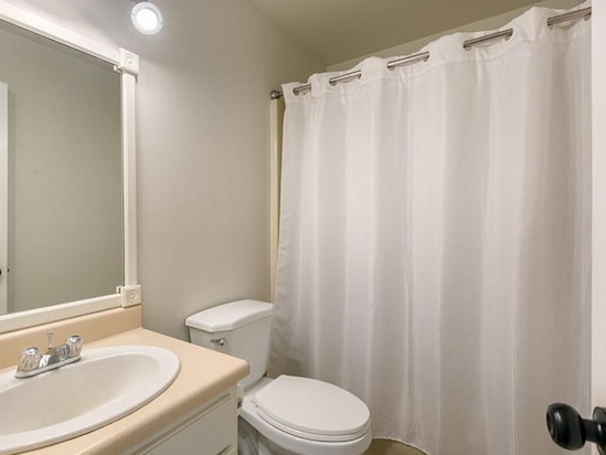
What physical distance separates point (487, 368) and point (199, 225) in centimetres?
135

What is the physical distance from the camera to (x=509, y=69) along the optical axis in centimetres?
128

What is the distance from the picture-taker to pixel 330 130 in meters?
1.70

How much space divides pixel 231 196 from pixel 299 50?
1191 millimetres

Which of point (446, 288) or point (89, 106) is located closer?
point (89, 106)

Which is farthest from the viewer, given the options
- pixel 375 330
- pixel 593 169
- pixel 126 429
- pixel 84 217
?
pixel 375 330

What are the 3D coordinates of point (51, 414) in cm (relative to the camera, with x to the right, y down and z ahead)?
(-65, 48, 78)

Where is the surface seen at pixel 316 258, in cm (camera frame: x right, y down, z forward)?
(7, 17, 171)

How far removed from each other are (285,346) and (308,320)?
23 centimetres

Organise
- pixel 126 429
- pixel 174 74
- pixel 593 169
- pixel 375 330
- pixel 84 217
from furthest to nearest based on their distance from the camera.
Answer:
1. pixel 375 330
2. pixel 174 74
3. pixel 84 217
4. pixel 126 429
5. pixel 593 169

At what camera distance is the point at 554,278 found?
124cm

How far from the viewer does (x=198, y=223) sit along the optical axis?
1409mm

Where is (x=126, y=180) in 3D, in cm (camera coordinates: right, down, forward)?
(-65, -17, 112)

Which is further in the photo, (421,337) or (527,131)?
(421,337)

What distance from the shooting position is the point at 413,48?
214 centimetres

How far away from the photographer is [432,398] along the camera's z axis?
4.73 ft

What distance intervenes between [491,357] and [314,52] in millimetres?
2100

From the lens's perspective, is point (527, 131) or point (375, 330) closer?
point (527, 131)

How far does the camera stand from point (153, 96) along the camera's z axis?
1214mm

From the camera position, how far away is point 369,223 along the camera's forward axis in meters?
1.57

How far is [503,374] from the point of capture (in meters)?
1.29

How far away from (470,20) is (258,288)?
200cm

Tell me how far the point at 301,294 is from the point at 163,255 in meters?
0.80
